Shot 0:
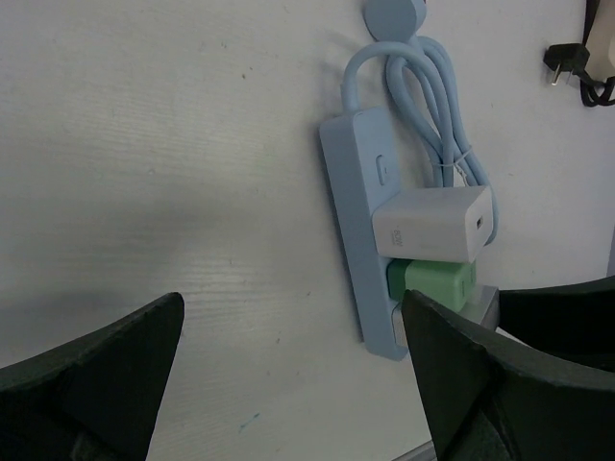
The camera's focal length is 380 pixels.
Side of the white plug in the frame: right.
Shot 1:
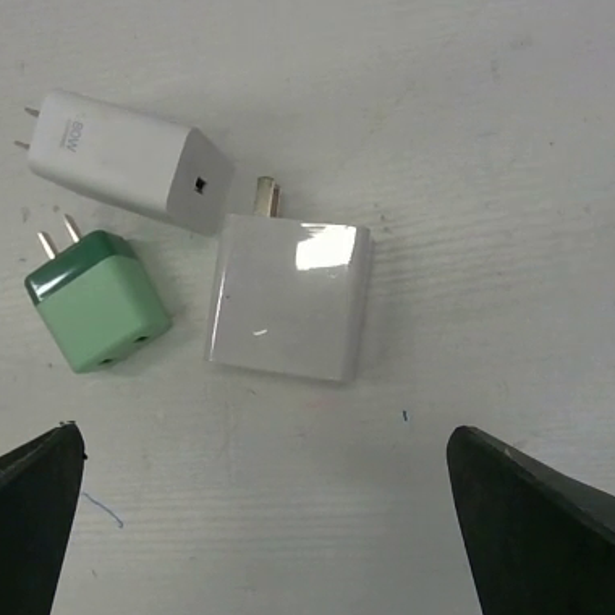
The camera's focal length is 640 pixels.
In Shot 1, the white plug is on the left.
